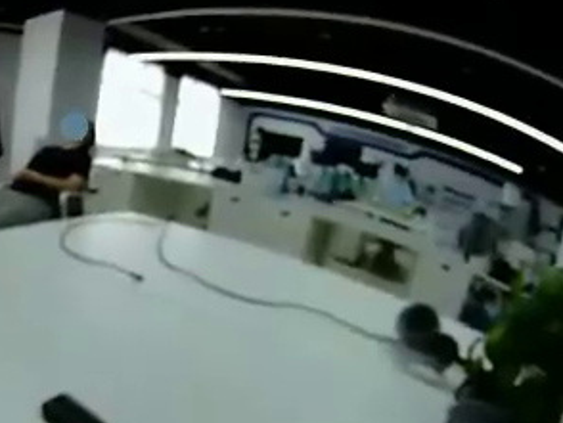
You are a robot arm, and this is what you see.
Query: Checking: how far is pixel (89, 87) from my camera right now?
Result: Roughly 12 ft.
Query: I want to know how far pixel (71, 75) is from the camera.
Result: Roughly 12 ft.
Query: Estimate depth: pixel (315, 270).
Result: Roughly 4 ft.
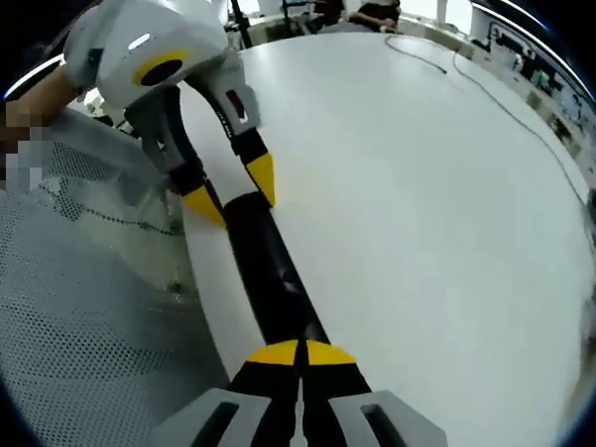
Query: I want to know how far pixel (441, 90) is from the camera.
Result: Roughly 1 ft.
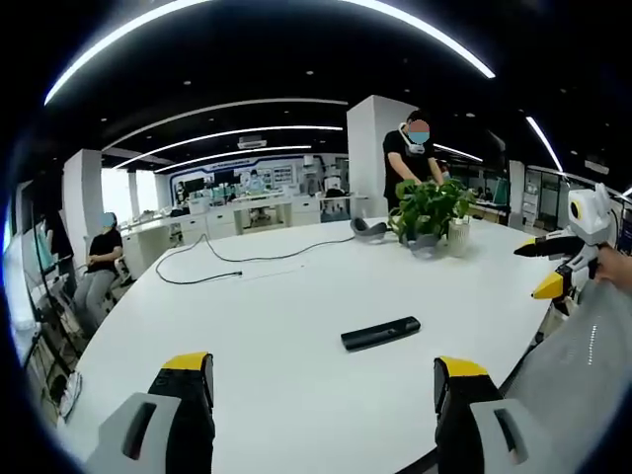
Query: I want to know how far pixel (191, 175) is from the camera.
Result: Roughly 16 ft.
